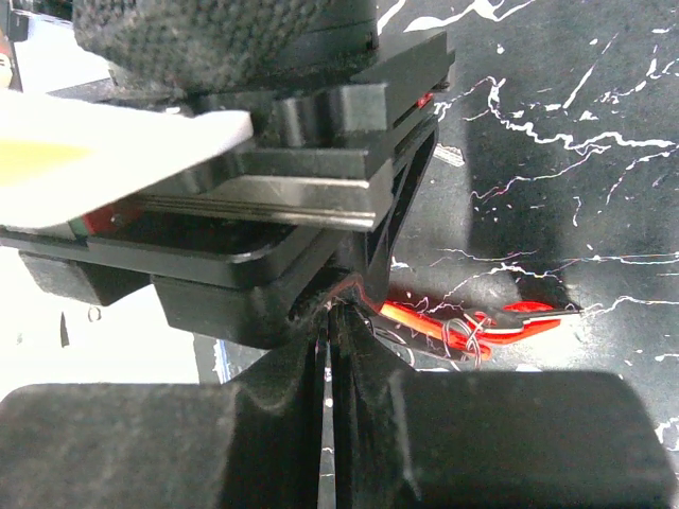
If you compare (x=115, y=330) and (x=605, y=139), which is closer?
(x=605, y=139)

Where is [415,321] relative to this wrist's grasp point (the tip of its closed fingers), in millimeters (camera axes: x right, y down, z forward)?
(51, 20, 92)

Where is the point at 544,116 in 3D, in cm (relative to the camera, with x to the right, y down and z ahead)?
(9.3, -6.4, 18.7)

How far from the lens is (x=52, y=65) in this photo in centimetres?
61.7

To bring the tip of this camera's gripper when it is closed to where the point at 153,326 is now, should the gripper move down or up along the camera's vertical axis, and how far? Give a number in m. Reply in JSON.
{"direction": "down", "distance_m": 0.065}

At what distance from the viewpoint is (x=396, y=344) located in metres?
0.261

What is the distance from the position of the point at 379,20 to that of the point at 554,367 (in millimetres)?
207

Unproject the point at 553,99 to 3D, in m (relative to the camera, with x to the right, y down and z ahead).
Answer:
(0.095, -0.071, 0.184)

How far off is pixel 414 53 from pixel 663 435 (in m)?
0.076

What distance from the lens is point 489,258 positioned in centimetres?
21.4

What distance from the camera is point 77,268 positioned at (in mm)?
81

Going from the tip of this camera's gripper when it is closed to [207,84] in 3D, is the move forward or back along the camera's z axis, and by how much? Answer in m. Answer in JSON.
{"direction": "back", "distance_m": 0.078}

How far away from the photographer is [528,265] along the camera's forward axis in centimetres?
20.2

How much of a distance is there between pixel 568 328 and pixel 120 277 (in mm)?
189

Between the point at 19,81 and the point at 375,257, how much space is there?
89.8 centimetres

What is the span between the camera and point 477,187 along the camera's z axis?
0.213m

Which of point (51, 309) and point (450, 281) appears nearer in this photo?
point (450, 281)

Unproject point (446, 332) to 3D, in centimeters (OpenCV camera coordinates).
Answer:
(5.9, 4.1, 23.2)

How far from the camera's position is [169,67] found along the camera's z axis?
0.232 ft

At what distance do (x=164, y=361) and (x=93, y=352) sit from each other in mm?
261

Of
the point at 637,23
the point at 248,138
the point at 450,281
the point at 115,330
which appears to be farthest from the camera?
the point at 115,330

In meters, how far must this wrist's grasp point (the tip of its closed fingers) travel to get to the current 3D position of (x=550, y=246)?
0.118

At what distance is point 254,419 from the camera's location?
43mm

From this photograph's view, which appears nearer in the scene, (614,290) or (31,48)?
(614,290)

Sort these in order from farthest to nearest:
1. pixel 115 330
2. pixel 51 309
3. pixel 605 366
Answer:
pixel 51 309
pixel 115 330
pixel 605 366

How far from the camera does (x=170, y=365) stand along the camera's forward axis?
487 millimetres

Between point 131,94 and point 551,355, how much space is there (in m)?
0.203
